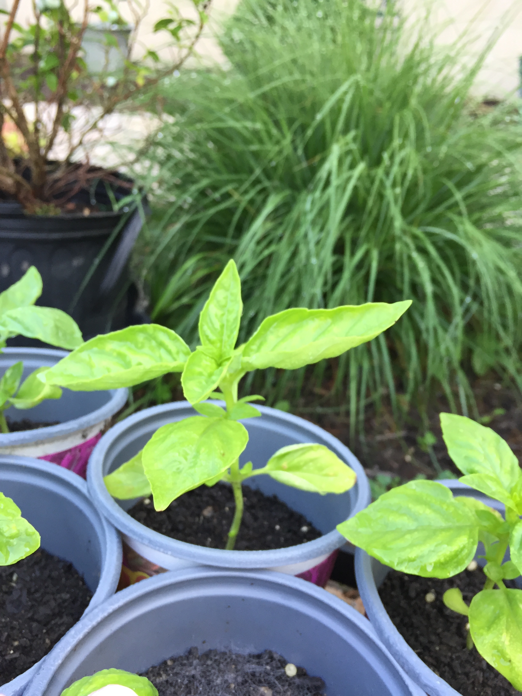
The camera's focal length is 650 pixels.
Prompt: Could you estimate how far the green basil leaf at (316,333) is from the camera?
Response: 22.4 cm

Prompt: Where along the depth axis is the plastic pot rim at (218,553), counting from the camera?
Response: 24.0 cm

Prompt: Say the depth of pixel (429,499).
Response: 22.9 cm

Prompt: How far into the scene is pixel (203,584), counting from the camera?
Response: 24.6 cm

